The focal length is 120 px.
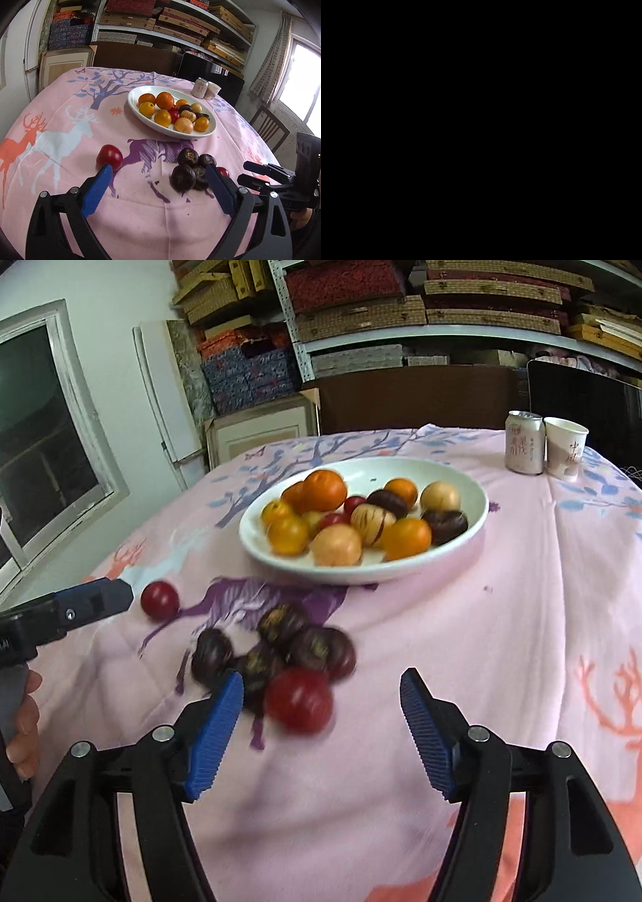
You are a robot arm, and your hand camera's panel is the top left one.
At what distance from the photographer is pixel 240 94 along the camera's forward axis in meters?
1.437

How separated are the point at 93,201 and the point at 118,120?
0.218m

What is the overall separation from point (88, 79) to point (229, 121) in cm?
59.4

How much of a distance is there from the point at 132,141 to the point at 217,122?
311 mm

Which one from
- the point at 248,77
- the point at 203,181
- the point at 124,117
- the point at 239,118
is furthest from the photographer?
the point at 248,77

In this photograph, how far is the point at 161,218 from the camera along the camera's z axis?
5.35 inches

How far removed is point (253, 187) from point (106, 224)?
199mm

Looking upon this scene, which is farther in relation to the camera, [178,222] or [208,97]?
[208,97]

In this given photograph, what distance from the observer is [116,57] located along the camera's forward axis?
3.194ft

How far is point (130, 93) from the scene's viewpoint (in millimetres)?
305

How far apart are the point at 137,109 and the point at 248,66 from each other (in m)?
1.868

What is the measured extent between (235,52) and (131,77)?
4.832 ft

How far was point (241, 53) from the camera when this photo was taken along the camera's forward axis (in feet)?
3.690

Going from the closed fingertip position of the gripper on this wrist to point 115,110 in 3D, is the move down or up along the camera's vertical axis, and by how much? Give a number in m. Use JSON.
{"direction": "up", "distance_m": 0.089}

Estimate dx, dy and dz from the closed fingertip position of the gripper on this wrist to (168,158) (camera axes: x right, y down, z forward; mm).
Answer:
(18, 14, 92)

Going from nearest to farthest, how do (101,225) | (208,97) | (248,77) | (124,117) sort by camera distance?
(101,225)
(124,117)
(208,97)
(248,77)

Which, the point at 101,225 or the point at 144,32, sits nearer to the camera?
the point at 101,225

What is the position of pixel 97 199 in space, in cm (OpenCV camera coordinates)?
(-4.6, 5.2, 7.5)

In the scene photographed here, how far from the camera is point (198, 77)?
117.3cm

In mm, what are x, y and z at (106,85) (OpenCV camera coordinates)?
(-190, -169, 395)

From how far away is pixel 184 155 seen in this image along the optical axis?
21.8 centimetres

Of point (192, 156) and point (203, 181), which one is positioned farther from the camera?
point (192, 156)

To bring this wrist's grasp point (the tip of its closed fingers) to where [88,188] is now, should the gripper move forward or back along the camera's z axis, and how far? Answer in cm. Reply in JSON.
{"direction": "back", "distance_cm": 6.1}

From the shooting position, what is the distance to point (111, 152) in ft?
0.524

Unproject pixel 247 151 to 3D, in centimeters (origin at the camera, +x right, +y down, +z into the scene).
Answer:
(28.2, 6.5, 31.4)

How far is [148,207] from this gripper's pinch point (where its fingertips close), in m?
0.072

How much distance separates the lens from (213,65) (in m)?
1.116
